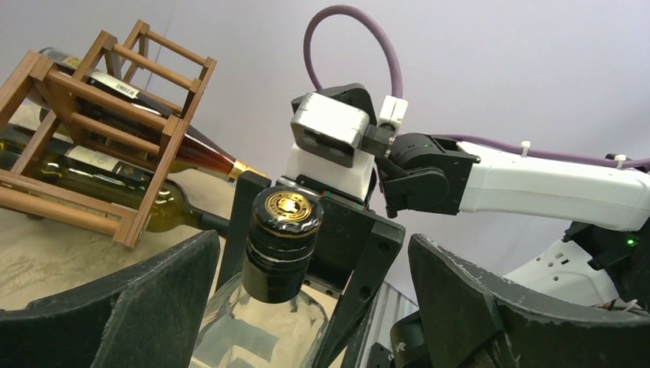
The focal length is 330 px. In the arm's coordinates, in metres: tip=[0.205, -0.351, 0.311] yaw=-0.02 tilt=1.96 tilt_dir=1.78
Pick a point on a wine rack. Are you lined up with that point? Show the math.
Wine rack: at (32, 197)
Going straight down, the gripper lands at: (299, 261)
Error right in the image ≈ -0.180 m
Error up in the image ≈ 0.103 m
Image right, in the arm's axes = (cos(yaw), sin(yaw)) = (cos(-0.02), sin(-0.02)) = (1.000, -0.020)
Image up, in the arm's axes = (-sin(yaw), cos(yaw)) = (0.020, 1.000)
Move = error right × image right + error up × image up = -0.180 × (1.000, -0.020) + 0.103 × (0.020, 1.000) = (-0.178, 0.107) m
Goal = tip + move = (0.205, -0.351) + (-0.178, 0.107) = (0.027, -0.244) m
Length of the move = √((-0.178)² + 0.107²) = 0.208 m
Lined up (within 0.02 m)? 0.208 ≥ 0.02, so no
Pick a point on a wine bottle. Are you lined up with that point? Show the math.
Wine bottle: at (201, 156)
Going straight down, the gripper lands at: (299, 261)
Error right in the image ≈ -0.124 m
Error up in the image ≈ 0.342 m
Image right, in the arm's axes = (cos(yaw), sin(yaw)) = (cos(-0.02), sin(-0.02)) = (1.000, -0.020)
Image up, in the arm's axes = (-sin(yaw), cos(yaw)) = (0.020, 1.000)
Move = error right × image right + error up × image up = -0.124 × (1.000, -0.020) + 0.342 × (0.020, 1.000) = (-0.117, 0.344) m
Goal = tip + move = (0.205, -0.351) + (-0.117, 0.344) = (0.088, -0.007) m
Length of the move = √((-0.117)² + 0.344²) = 0.363 m
Lined up (within 0.02 m)? 0.363 ≥ 0.02, so no
